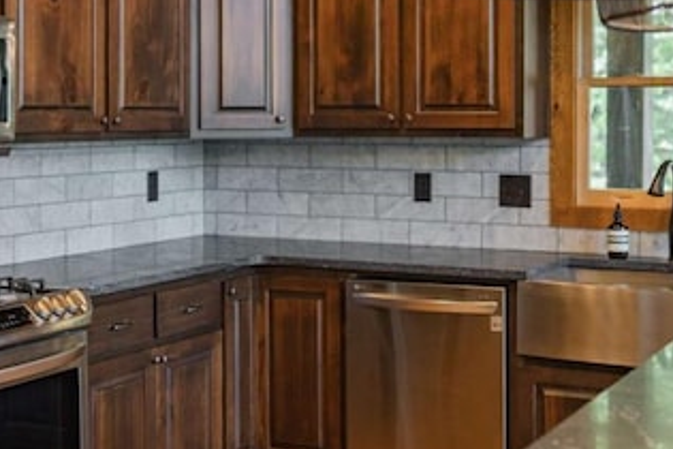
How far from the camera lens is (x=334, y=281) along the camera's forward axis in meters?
4.58

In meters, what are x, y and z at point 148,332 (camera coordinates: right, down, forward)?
(-0.59, 0.34, 4.10)

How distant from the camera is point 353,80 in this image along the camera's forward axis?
475cm

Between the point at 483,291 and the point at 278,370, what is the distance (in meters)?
0.82

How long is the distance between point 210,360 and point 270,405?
382 mm

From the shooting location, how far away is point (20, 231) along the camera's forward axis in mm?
4349

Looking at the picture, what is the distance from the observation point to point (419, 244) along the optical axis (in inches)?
199

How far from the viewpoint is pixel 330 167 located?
17.0 ft

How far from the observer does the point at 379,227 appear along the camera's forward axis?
511 cm

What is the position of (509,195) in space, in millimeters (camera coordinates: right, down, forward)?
(631, -107, 4887)

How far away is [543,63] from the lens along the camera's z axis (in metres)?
4.73

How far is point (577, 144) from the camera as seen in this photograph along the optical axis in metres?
4.79

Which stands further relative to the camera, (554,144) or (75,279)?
(554,144)

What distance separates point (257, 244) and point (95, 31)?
1209 millimetres

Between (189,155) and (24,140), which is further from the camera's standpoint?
(189,155)

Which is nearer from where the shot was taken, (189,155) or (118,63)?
(118,63)

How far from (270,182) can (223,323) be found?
3.05 feet

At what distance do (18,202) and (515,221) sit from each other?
1811 millimetres

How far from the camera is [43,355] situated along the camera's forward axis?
347cm

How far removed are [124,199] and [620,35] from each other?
1.89 meters

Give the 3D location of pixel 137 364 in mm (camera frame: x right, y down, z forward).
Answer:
(-615, 434, 4047)
